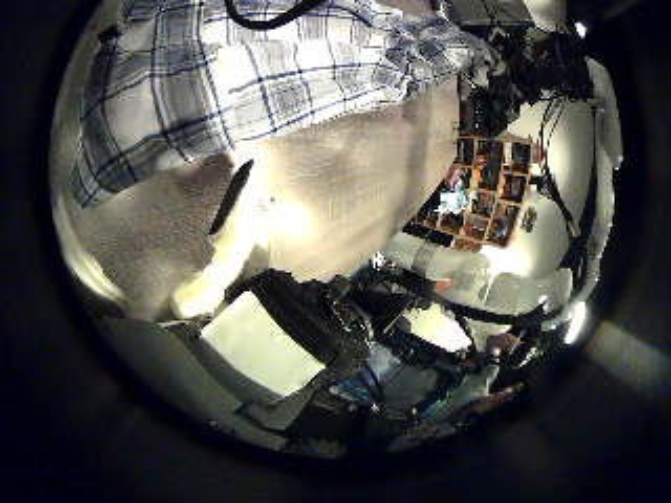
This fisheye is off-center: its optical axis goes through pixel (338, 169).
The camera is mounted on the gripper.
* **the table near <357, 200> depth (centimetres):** 21.9
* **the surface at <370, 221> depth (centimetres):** 24.8
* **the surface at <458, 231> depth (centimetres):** 193.9
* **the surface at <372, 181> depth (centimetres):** 23.5
